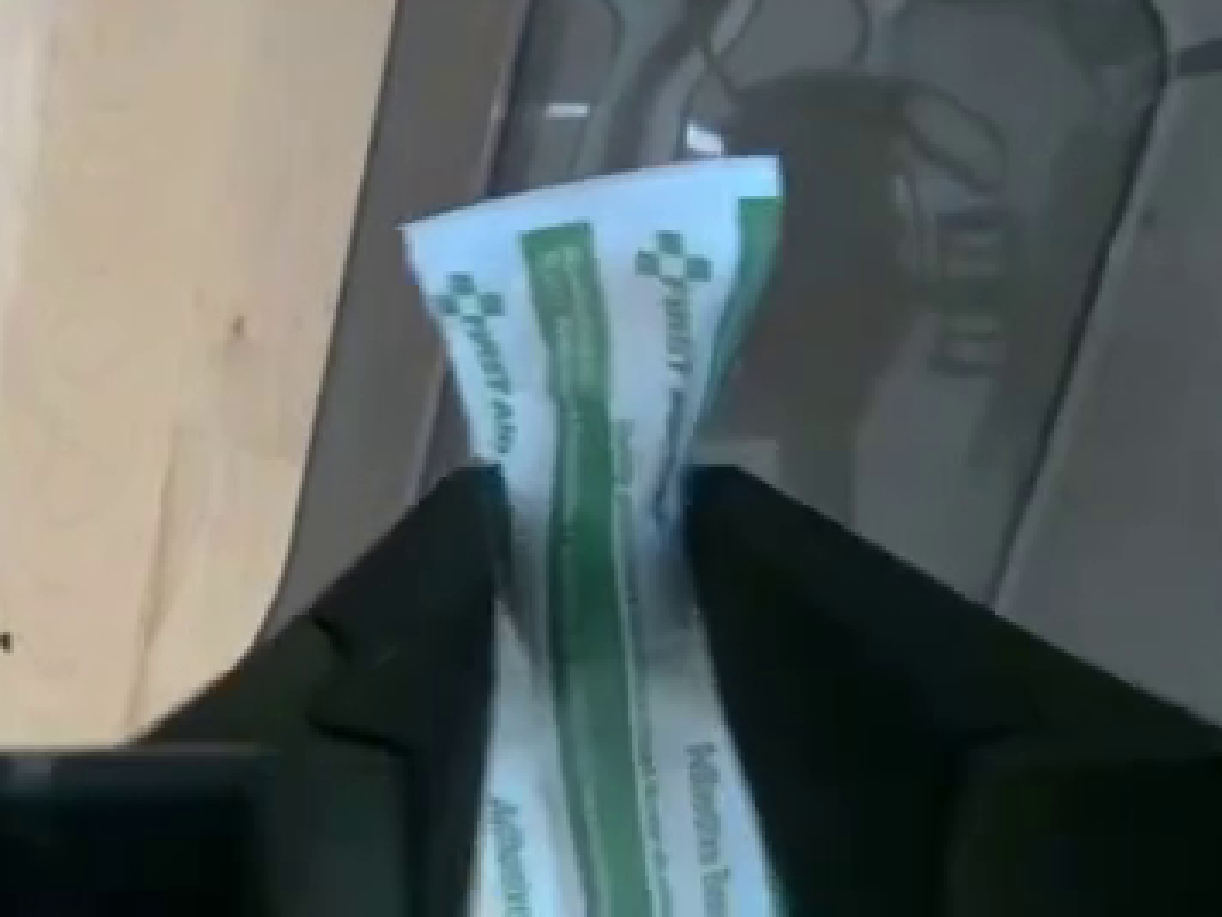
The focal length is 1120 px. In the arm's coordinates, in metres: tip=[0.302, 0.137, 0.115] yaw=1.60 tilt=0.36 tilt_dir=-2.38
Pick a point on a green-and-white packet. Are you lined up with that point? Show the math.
Green-and-white packet: pixel (592, 279)
Going straight down, the gripper lands at: (585, 503)
Gap right in the picture ~ 0.002 m
Gap up in the picture ~ 0.022 m
Picture right, in the arm's axes = (cos(yaw), sin(yaw)) = (cos(1.60), sin(1.60)) = (-0.029, 1.000)
Picture up, in the arm's axes = (-sin(yaw), cos(yaw)) = (-1.000, -0.029)
Move = gap right * picture right + gap up * picture up = 0.002 * (-0.029, 1.000) + 0.022 * (-1.000, -0.029) = (-0.022, 0.001) m
New position = tip + move = (0.302, 0.137) + (-0.022, 0.001) = (0.280, 0.138) m
Length of the move = sqrt((-0.022)**2 + 0.001**2) = 0.022 m
Lined up (within 0.02 m)? 0.022 >= 0.02, so no
